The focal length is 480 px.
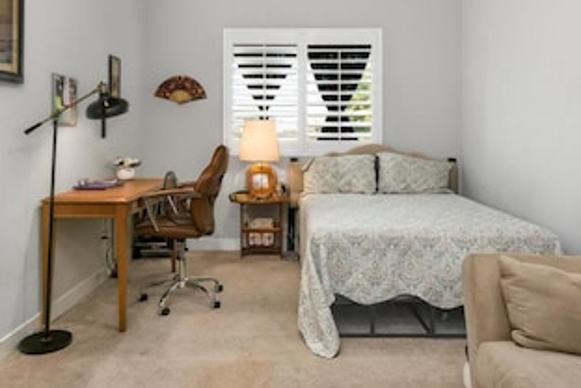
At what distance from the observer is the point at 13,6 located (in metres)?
2.49

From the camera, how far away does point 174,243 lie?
11.7 ft

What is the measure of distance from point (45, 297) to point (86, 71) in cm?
162

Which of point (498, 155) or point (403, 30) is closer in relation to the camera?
point (498, 155)

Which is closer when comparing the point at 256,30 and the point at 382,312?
the point at 382,312

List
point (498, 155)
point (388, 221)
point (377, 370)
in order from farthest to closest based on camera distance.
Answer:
point (498, 155), point (388, 221), point (377, 370)

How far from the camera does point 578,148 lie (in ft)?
9.74

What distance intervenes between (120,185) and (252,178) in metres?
1.55

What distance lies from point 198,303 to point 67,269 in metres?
0.92

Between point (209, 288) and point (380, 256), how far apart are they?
5.23 ft

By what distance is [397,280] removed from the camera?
2857 mm

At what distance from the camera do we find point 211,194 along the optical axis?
3.44 meters

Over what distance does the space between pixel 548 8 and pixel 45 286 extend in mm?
3666

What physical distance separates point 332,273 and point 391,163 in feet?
6.78

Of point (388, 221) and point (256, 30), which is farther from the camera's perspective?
point (256, 30)

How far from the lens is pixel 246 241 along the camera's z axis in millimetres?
4875

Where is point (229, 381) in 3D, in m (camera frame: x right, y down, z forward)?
(-0.30, 0.89, 2.47)

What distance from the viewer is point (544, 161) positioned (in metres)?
3.38

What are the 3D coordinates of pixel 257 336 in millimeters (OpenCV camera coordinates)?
(-196, 821, 2983)

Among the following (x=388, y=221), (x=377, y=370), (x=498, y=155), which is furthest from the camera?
(x=498, y=155)

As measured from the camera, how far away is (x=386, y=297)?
286 cm

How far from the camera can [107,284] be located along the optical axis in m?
3.95

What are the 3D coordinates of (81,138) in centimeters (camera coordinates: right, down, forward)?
(-152, -41, 346)
